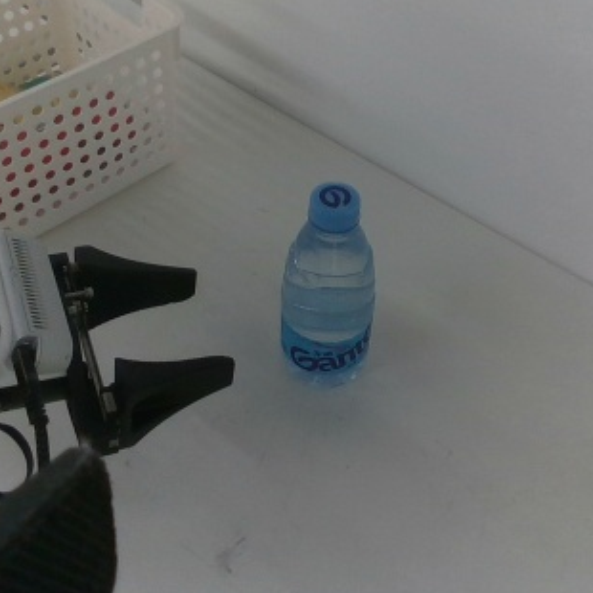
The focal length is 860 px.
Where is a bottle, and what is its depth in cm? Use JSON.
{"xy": [329, 284], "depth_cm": 55.0}
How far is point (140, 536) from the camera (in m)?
0.537
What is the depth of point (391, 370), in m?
0.641
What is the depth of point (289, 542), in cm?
54.2
